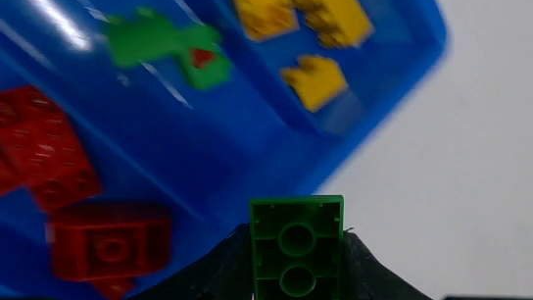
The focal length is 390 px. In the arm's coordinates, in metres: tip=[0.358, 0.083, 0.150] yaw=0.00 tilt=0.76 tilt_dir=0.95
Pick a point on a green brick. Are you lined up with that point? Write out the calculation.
Green brick: at (297, 232)
Where the gripper would land if lowered straight down: (297, 237)
Gap right in the image ≈ -0.006 m
Gap up in the image ≈ 0.007 m
Image right, in the arm's axes = (cos(yaw), sin(yaw)) = (cos(0.00), sin(0.00)) = (1.000, 0.000)
Image up, in the arm's axes = (-sin(yaw), cos(yaw)) = (0.000, 1.000)
Move = gap right × image right + gap up × image up = -0.006 × (1.000, 0.000) + 0.007 × (0.000, 1.000) = (-0.006, 0.007) m
Goal = tip + move = (0.358, 0.083) + (-0.006, 0.007) = (0.352, 0.090) m
Length of the move = √((-0.006)² + 0.007²) = 0.009 m
Lined up (within 0.02 m)? 0.009 < 0.02, so yes
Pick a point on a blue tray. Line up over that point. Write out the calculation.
Blue tray: at (194, 151)
Where the gripper would land if lowered straight down: (297, 237)
Gap right in the image ≈ -0.012 m
Gap up in the image ≈ 0.014 m
Image right, in the arm's axes = (cos(yaw), sin(yaw)) = (cos(0.00), sin(0.00)) = (1.000, 0.000)
Image up, in the arm's axes = (-sin(yaw), cos(yaw)) = (0.000, 1.000)
Move = gap right × image right + gap up × image up = -0.012 × (1.000, 0.000) + 0.014 × (0.000, 1.000) = (-0.012, 0.014) m
Goal = tip + move = (0.358, 0.083) + (-0.012, 0.014) = (0.346, 0.097) m
Length of the move = √((-0.012)² + 0.014²) = 0.018 m
Lined up to begin with (within 0.02 m)? 0.018 < 0.02, so yes
